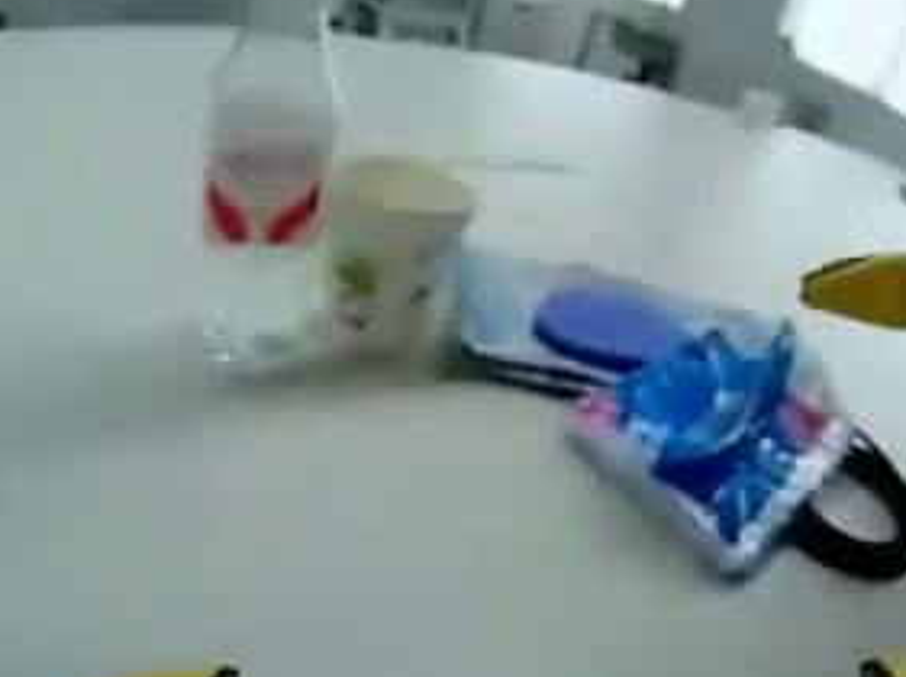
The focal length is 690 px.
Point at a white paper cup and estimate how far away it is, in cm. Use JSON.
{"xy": [401, 214], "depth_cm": 28.2}
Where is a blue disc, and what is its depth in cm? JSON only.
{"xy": [601, 327], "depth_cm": 38.7}
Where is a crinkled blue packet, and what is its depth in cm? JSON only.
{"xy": [723, 433], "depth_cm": 29.9}
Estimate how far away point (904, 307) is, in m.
0.226
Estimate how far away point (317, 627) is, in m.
0.204
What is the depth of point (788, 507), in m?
0.297
